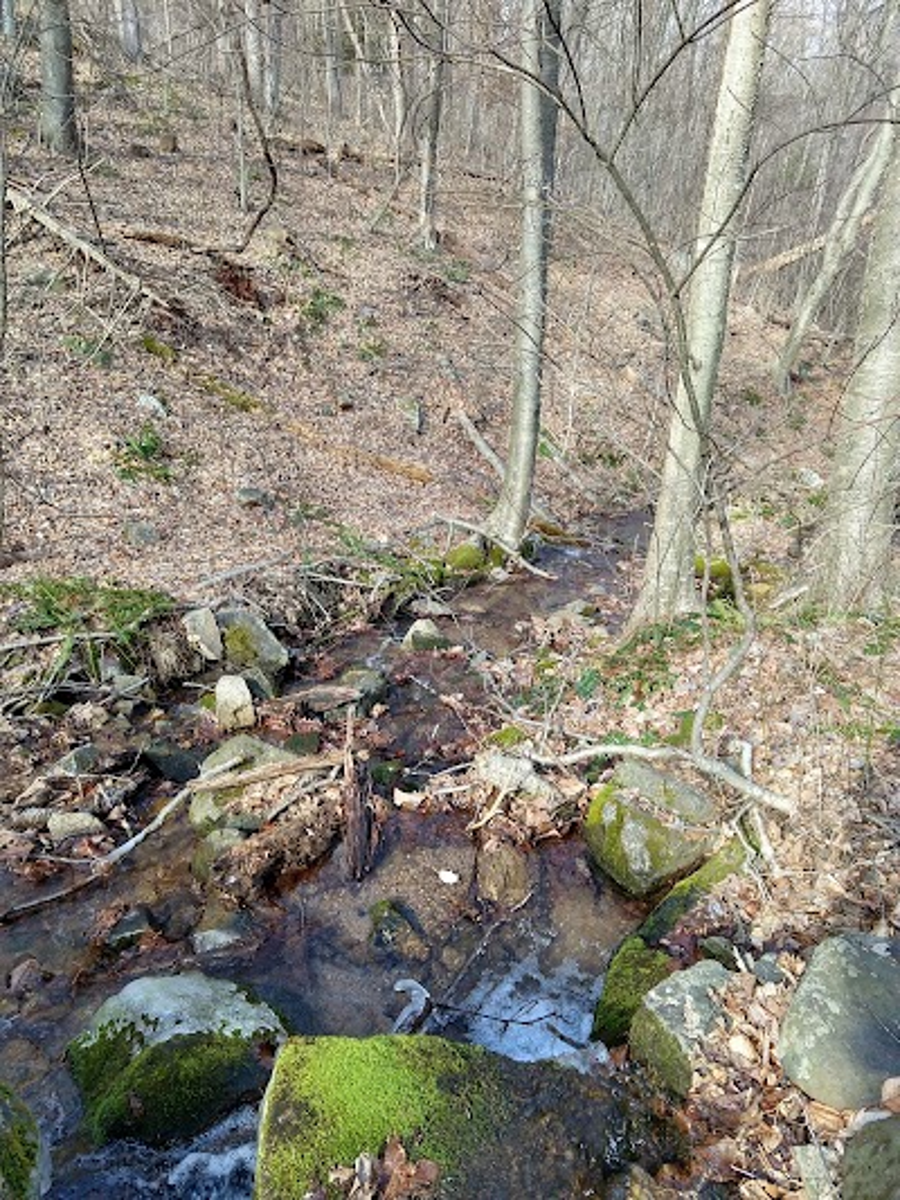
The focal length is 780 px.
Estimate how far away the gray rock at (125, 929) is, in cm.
474.4
